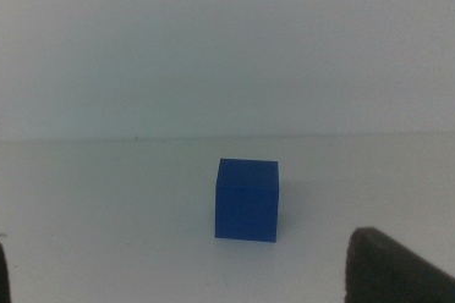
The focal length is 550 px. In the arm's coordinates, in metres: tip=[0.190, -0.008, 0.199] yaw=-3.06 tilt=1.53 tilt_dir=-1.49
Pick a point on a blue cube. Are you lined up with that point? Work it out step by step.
Blue cube: at (245, 199)
Where the gripper would land if lowered vertically: below the picture
Error right in the picture: about 0.065 m
Error up in the picture: about 0.290 m
Picture right, in the arm's axes = (cos(yaw), sin(yaw)) = (cos(-3.06), sin(-3.06)) = (-0.997, -0.082)
Picture up, in the arm's axes = (-sin(yaw), cos(yaw)) = (0.082, -0.997)
Move = error right * picture right + error up * picture up = 0.065 * (-0.997, -0.082) + 0.290 * (0.082, -0.997) = (-0.041, -0.294) m
Target = tip + move = (0.190, -0.008) + (-0.041, -0.294) = (0.149, -0.302) m
Length of the move = sqrt((-0.041)^2 + (-0.294)^2) = 0.297 m
Lined up (within 0.02 m)? 0.297 >= 0.02, so no
